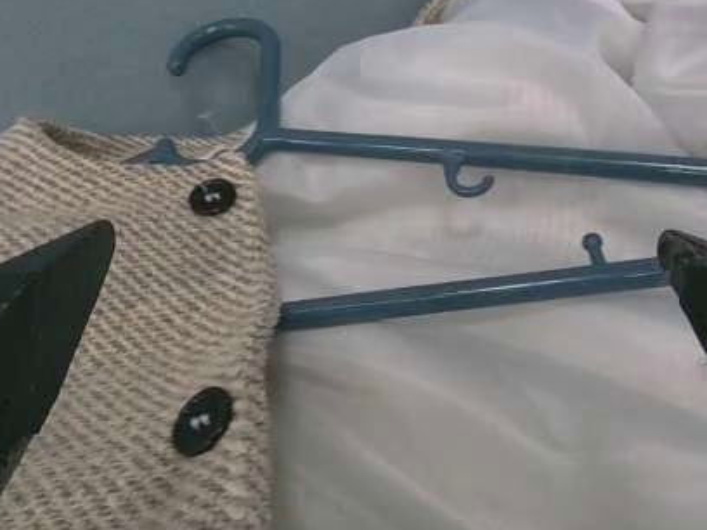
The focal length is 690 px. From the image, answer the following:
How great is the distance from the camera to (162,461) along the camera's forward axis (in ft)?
0.502

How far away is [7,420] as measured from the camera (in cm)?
8.9

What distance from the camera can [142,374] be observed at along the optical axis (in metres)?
0.178

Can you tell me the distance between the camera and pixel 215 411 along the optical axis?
6.13 inches

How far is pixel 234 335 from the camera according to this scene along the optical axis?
180mm

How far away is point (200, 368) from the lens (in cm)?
17.4

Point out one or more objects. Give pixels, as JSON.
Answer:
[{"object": "thin blue hanger", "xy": [506, 158]}, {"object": "beige knit cardigan", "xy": [134, 347]}, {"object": "white shirt", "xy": [541, 414]}]

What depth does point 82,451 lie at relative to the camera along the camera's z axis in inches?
6.39
